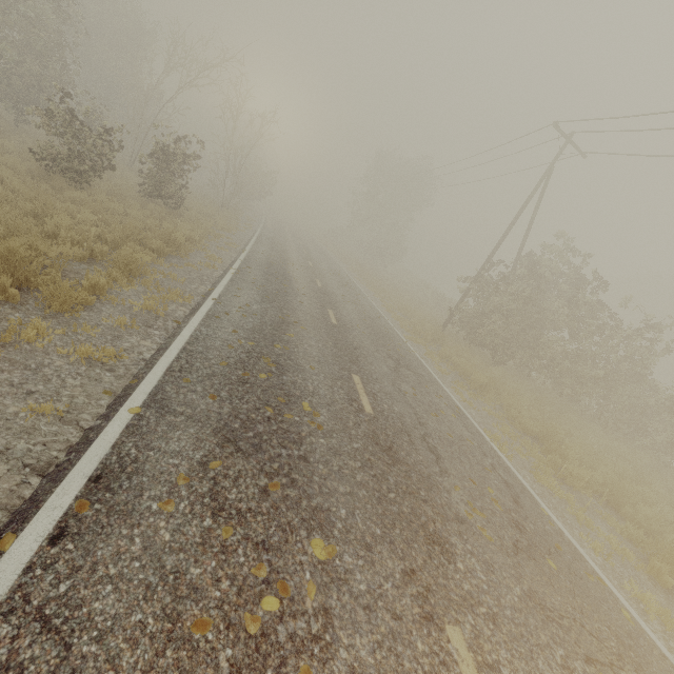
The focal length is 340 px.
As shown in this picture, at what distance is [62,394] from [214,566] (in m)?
2.80

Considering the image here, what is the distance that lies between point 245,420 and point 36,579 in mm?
2545

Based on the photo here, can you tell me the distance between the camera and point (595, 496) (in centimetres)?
850

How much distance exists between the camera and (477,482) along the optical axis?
5.92 m

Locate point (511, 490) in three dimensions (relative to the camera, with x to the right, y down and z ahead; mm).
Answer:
(3265, 2870, 6312)

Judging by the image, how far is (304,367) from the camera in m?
6.98

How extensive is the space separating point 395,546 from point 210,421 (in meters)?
2.67

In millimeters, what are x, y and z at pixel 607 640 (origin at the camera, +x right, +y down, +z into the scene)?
(3197, 3596, 3988)

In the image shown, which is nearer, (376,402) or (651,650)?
(651,650)

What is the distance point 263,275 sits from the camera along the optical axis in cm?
1288

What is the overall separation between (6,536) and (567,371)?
712 inches

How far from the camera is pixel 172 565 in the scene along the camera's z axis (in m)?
2.68

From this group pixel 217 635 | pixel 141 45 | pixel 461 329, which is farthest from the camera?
pixel 141 45

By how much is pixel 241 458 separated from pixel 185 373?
6.06 ft

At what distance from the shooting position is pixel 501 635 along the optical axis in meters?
3.36

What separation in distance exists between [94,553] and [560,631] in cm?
479

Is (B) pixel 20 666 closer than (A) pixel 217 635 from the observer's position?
Yes

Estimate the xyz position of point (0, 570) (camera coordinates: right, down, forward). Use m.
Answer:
(-2.26, 1.56, 2.26)

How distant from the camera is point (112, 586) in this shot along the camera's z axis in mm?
2408

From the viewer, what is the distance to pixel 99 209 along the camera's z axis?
10617mm

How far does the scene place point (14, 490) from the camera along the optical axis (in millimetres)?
2822

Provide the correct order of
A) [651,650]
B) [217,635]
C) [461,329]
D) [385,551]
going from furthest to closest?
[461,329]
[651,650]
[385,551]
[217,635]

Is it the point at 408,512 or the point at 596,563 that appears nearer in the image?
the point at 408,512
